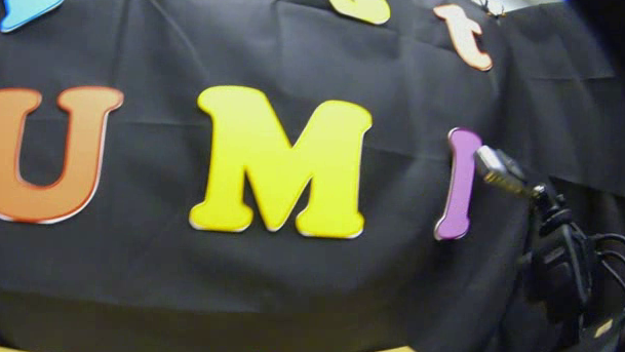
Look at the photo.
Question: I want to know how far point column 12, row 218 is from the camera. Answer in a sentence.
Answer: The estimated depth of point column 12, row 218 from the camera is 396 mm.

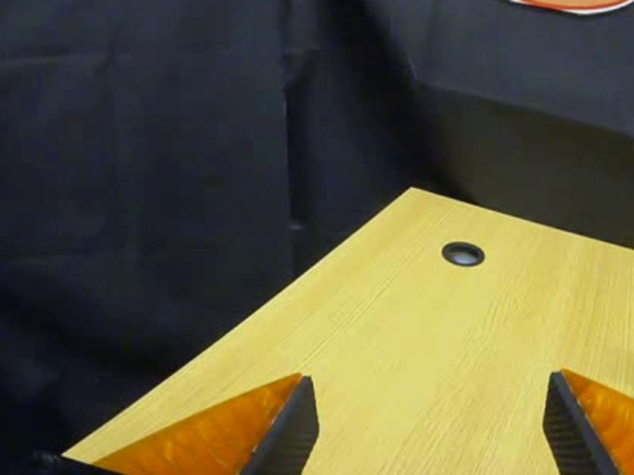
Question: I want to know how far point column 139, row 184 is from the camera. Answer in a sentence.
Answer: The estimated depth of point column 139, row 184 from the camera is 641 mm.

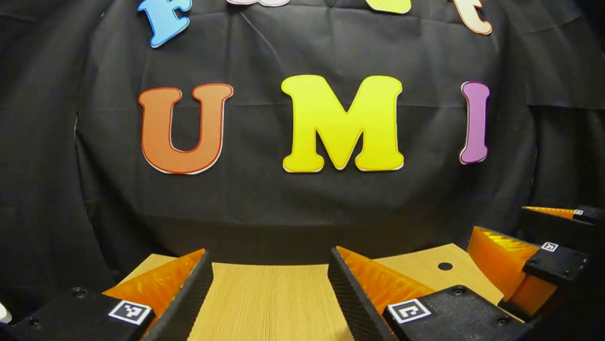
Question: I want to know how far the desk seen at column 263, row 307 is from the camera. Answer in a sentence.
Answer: The estimated depth of the desk seen at column 263, row 307 from the camera is 441 mm.

